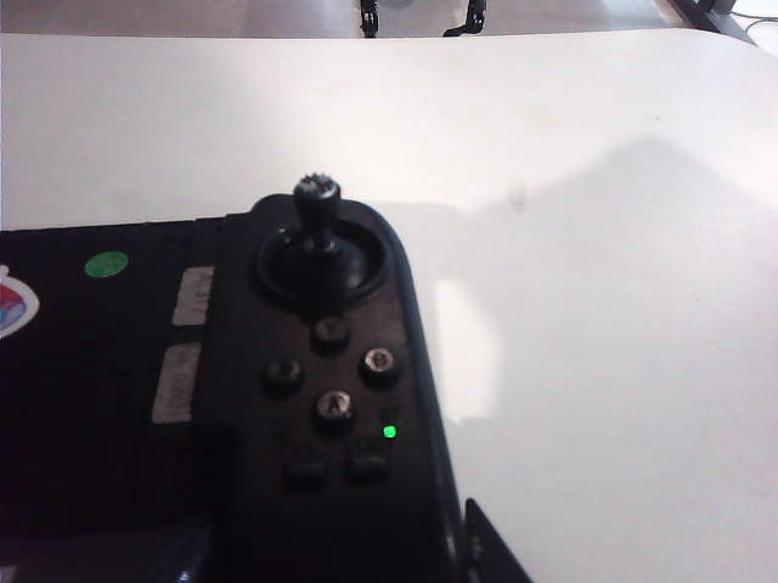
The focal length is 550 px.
**Question:** How far should the end effector advance along its axis to be level with the thumbstick at (317, 193), in inches? Just the number.
**Answer:** 1.5

**Question:** Determine the vertical component, in the gripper camera image, of the thumbstick at (317, 193)'s offset from the gripper's pointing line. In inches, please. Just the number. Count up as positive.
**Answer:** +1.7

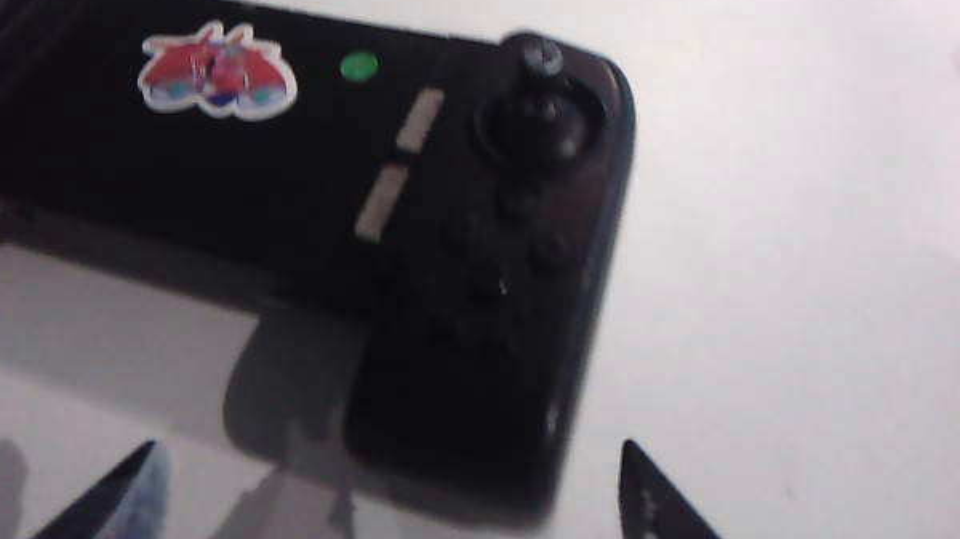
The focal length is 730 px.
**Question:** How far should the end effector advance along its axis to be level with the remote control, in inches? Just the number.
**Answer:** 2.8

**Question:** Determine the vertical component, in the gripper camera image, of the green light's offset from the gripper's pointing line. In inches, please. Just the number. Positive means up.
**Answer:** +0.2

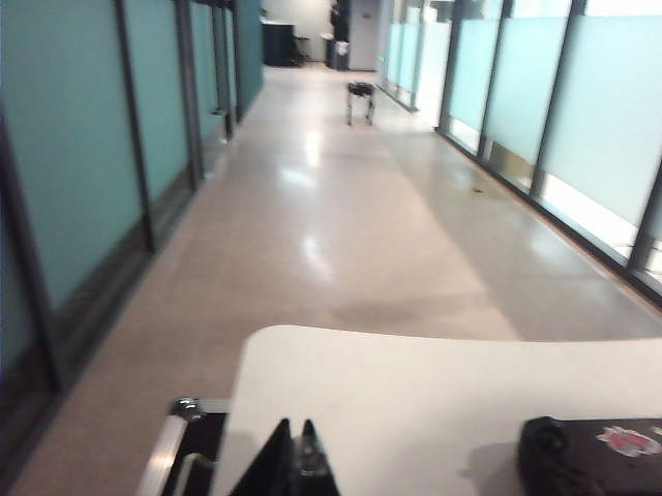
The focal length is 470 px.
**Question:** How far should the end effector advance along its axis to be level with the red sticker, in inches? Just the number.
**Answer:** 8.7

**Question:** Determine the vertical component, in the gripper camera image, of the red sticker's offset from the gripper's pointing line. In inches, please. Just the number. Positive means up.
**Answer:** -10.9

